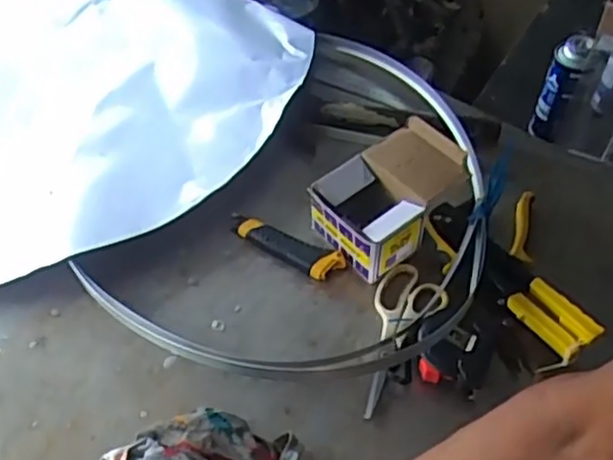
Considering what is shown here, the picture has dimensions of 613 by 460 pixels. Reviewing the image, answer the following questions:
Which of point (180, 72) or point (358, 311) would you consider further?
point (180, 72)

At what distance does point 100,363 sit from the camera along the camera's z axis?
2.431 feet

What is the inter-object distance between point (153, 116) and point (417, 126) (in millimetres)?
362

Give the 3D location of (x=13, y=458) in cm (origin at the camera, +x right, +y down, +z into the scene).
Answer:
(-29.5, 23.0, 67.8)

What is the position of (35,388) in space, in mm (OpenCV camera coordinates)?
(-288, 169, 717)

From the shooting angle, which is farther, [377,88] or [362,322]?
[377,88]

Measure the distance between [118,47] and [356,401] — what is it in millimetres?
680

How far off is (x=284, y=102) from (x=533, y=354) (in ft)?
1.514

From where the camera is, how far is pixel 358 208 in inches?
31.67

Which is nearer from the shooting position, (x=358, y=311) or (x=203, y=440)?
(x=203, y=440)

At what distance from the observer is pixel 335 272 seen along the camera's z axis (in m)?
0.818

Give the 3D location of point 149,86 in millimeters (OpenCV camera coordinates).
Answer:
(-229, -209, 993)

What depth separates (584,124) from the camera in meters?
1.184

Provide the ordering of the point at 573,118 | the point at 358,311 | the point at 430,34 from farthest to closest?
the point at 430,34, the point at 573,118, the point at 358,311

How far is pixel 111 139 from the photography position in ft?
2.950

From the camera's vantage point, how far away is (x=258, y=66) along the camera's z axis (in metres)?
0.992

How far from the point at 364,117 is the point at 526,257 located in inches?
11.81

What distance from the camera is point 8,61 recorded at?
1.087 meters

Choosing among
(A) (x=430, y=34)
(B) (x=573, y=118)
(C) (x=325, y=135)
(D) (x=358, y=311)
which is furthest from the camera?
(A) (x=430, y=34)

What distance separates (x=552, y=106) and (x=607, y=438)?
81.4 centimetres

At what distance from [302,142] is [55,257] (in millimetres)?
356

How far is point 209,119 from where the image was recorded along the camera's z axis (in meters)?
0.942

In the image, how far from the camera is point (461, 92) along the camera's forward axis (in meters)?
2.004
